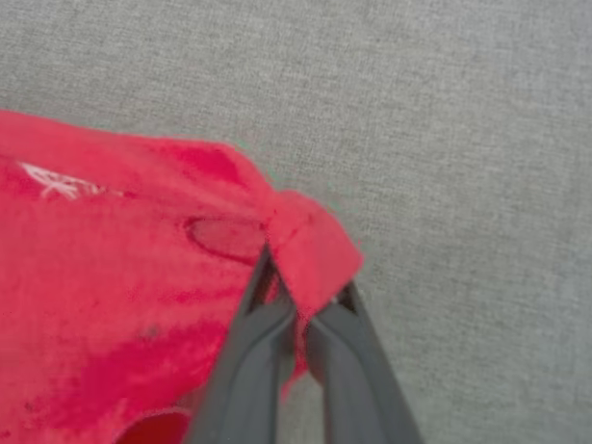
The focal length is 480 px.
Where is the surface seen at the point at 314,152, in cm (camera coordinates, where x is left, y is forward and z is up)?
(-0.7, 18.4, 2.7)

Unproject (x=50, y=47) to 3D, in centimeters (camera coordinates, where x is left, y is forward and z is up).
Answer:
(11.0, 20.8, 7.8)

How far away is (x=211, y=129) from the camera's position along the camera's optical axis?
0.190 m

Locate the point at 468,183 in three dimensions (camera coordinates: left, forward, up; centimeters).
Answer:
(-6.5, 17.8, 1.5)

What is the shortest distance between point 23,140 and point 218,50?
9.0 cm

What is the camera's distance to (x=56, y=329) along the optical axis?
17.3cm

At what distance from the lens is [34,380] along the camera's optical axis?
169 millimetres

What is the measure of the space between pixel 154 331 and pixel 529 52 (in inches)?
7.35

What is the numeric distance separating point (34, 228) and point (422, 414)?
0.526 feet

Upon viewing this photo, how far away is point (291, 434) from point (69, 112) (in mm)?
155

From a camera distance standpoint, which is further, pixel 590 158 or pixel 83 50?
pixel 83 50

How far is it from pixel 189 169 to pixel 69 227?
52mm

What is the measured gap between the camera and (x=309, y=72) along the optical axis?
0.195 m

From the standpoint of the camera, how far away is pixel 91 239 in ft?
0.596

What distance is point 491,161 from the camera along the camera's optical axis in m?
0.180

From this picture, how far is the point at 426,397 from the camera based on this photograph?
0.158 m

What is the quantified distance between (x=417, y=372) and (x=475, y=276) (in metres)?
0.039

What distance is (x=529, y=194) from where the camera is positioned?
0.575ft

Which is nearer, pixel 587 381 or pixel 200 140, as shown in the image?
pixel 587 381

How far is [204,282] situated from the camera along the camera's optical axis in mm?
173
